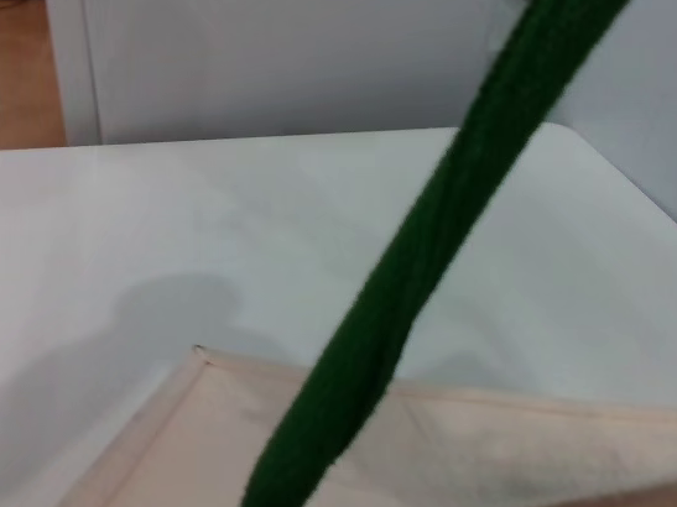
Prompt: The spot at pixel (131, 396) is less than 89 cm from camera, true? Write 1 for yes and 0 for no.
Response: 1

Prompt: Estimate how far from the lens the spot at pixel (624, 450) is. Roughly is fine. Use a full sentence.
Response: The distance between the lens and the spot at pixel (624, 450) is 36 cm.

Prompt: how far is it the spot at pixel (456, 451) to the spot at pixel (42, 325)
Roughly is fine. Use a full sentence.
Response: The straight-line distance between the spot at pixel (456, 451) and the spot at pixel (42, 325) is 24 cm.

